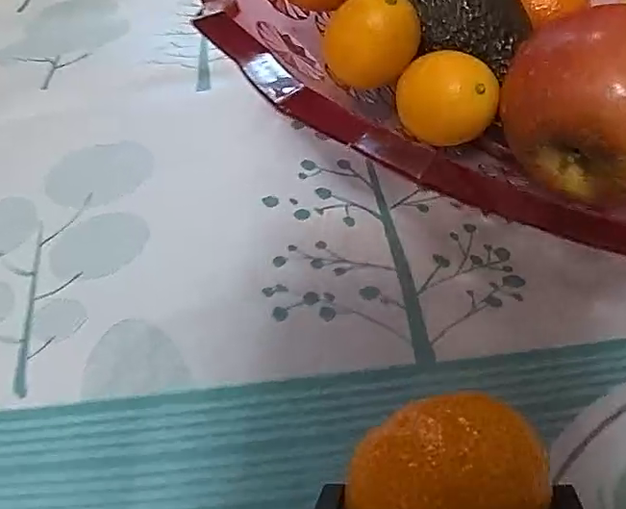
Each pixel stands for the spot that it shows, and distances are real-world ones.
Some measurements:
(1) How far is point 313,337 to point 590,392? Roughly is fine.
Solution: Close to 87 mm.
(2) Which is farther from the spot the photo was taken from, point 451,246 or point 262,503?
Solution: I'd go with point 451,246.
(3) Say which is nearer to the lens: point 313,337 or point 172,175.
Solution: Point 313,337 is nearer the lens.
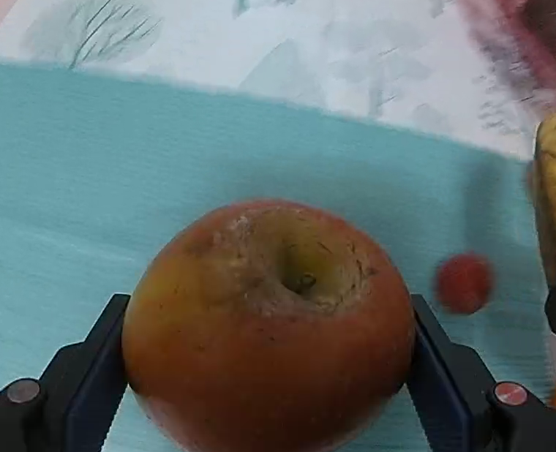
(4) How far is point 148,139 to point 314,36? Roughly is fine.
Solution: Close to 140 mm.
(5) Which is farther from the spot the photo was taken from, point 542,34 or point 395,204?
Solution: I'd go with point 542,34.
(6) Say which is nearer to the lens: point 449,202 or point 470,25.
Solution: Point 449,202 is nearer the lens.
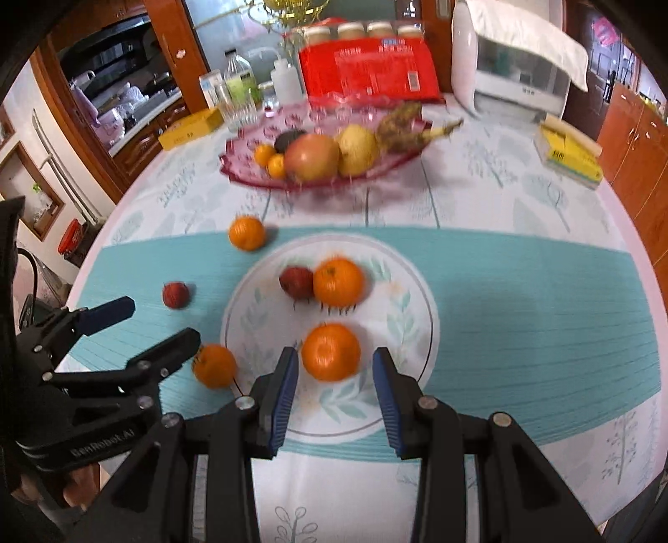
(7) How far is point 552,284 to point 494,136? Roughly is fine.
Solution: Close to 324 mm.
(8) Which is farther from the spot the photo was taken from, point 450,377 or point 178,261?
Solution: I'd go with point 178,261.
(9) Say which is nearer to the lens: point 494,136 or point 289,147.
Solution: Point 289,147 is nearer the lens.
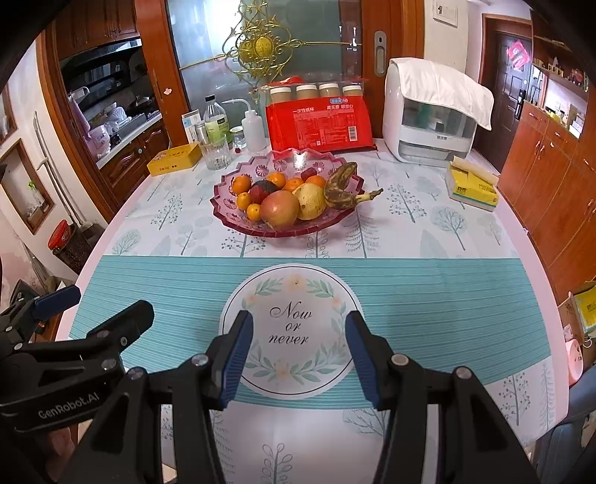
(10) How far is point 389,77 to point 140,209? Roughly is fine.
Solution: Close to 771 mm.
(11) Which is farther from the spot the photo was taken from, point 140,209 or point 183,318?
Solution: I'd go with point 140,209.
(12) Say which is nearer to the lens: point 192,173 or point 196,427.
Solution: Point 196,427 is nearer the lens.
